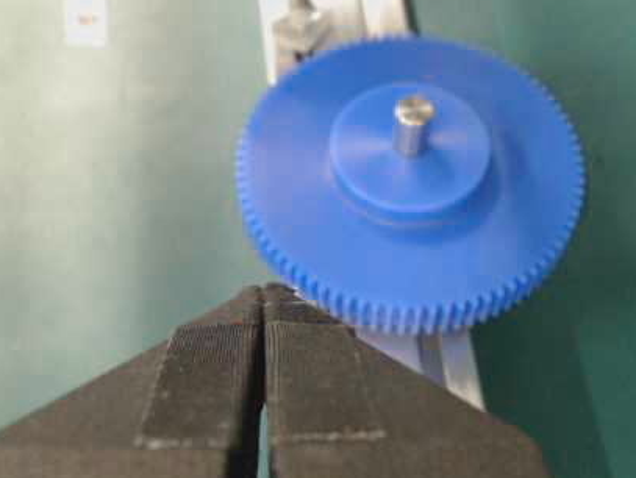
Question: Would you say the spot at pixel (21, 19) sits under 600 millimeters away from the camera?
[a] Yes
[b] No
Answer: a

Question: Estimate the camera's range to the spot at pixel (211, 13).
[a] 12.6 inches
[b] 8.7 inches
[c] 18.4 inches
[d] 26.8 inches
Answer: c

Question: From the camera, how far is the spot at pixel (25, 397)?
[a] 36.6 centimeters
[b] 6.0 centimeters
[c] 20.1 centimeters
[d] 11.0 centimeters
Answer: a

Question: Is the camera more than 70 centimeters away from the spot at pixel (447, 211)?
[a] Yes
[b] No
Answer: b

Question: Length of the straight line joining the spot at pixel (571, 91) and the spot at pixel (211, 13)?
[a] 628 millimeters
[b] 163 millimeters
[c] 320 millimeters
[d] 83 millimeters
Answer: b

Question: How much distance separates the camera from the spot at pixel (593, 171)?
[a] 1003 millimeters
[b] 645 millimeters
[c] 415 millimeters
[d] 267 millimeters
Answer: c

